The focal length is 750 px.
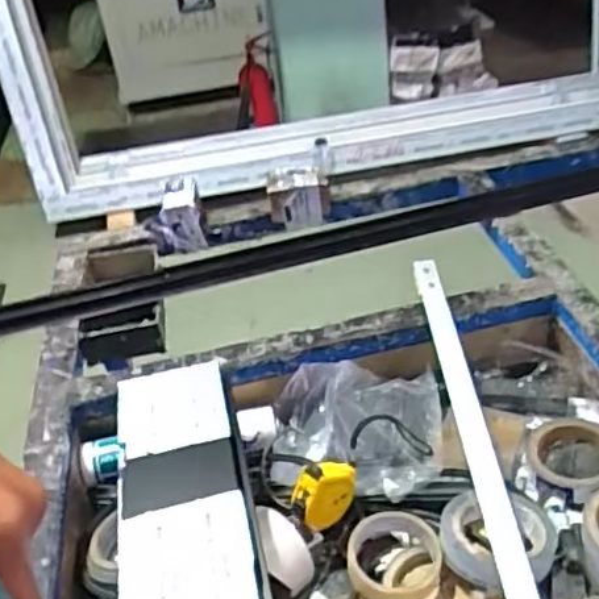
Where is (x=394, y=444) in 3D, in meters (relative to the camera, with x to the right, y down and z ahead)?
(0.103, 0.158, 0.810)

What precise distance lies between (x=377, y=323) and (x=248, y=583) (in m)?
0.40

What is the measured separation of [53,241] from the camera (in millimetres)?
2686

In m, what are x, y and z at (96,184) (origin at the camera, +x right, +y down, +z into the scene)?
(-0.695, -0.394, 2.606)

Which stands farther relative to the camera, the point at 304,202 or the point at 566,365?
the point at 304,202

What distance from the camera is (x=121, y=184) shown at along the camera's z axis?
8.556 ft

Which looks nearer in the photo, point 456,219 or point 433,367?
point 433,367

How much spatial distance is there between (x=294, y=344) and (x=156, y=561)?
33.2 centimetres

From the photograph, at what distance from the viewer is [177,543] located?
1.969 feet

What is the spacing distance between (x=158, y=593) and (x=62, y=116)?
7.418ft

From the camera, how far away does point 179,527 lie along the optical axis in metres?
0.61

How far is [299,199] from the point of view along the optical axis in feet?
3.51

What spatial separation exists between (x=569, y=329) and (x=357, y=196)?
42.4cm

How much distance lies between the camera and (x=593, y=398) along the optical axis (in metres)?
0.86

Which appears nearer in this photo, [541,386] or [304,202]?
[541,386]

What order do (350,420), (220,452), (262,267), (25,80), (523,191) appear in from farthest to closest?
(25,80), (523,191), (262,267), (350,420), (220,452)

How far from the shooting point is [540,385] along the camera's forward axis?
0.88 m

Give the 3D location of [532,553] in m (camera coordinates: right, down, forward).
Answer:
(0.217, 0.237, 0.686)

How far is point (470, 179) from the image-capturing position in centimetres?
117.9

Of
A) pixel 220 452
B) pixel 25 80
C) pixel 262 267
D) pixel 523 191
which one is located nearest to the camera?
pixel 220 452

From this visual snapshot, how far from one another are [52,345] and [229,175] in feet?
6.04

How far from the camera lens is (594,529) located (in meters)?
0.69

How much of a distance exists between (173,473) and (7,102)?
2200mm
